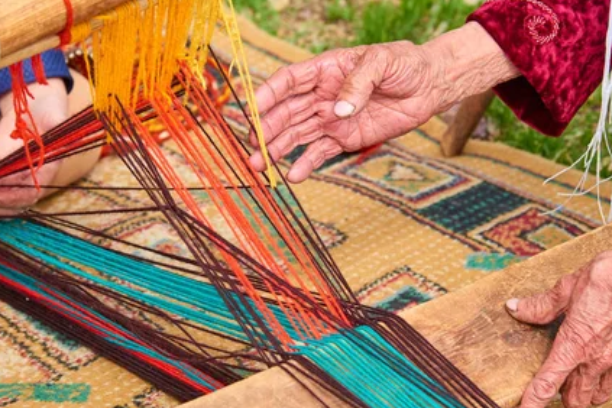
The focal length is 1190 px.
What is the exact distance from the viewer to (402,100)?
6.91ft

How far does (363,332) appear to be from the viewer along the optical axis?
1702 mm

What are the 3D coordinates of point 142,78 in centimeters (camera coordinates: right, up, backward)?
(-26, 20, -190)

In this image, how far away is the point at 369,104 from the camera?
2129 millimetres

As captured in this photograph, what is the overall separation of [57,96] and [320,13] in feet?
5.51

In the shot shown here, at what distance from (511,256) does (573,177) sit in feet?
1.46

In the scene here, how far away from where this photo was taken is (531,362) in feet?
5.91

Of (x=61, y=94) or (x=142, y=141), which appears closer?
(x=142, y=141)

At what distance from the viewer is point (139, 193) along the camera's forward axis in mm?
2716

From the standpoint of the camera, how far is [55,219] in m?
2.26

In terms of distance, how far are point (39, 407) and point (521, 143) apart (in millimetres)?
1597

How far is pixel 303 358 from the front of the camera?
5.35 feet

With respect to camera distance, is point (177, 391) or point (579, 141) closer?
point (177, 391)

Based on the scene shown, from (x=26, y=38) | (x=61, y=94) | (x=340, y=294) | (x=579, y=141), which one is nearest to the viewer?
(x=26, y=38)

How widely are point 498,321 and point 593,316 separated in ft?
0.52

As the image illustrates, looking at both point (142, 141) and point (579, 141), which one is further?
point (579, 141)

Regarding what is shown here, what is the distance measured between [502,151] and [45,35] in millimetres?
1559

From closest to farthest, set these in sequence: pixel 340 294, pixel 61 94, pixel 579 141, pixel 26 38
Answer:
pixel 26 38
pixel 340 294
pixel 61 94
pixel 579 141

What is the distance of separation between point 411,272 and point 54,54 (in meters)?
0.87

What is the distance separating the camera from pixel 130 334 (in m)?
2.07

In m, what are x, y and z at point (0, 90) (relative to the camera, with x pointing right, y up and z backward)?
(-0.63, 0.23, -2.43)

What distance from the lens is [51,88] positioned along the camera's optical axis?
2419mm

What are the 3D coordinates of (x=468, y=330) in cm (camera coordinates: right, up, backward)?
(25, -19, -182)
